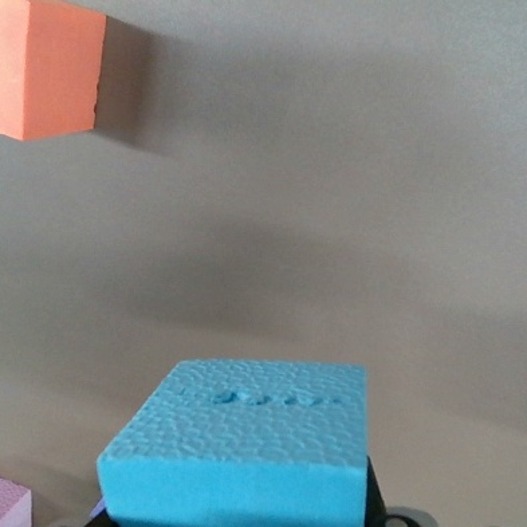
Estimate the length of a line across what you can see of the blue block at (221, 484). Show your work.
Real size ≈ 5.6 cm
Endpoints: (101, 484), (365, 484)
Size in the image = 365 − 101 = 264 px
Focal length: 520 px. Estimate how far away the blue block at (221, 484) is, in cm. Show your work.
Depth = focal length × real size / size in the image = 520 × 5.6 / 264 = 11.0 cm
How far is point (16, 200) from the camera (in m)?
0.333
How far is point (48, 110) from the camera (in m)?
0.258
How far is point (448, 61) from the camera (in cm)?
24.1
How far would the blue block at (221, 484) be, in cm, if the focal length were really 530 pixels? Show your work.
Depth = focal length × real size / size in the image = 530 × 5.6 / 264 = 11.2 cm
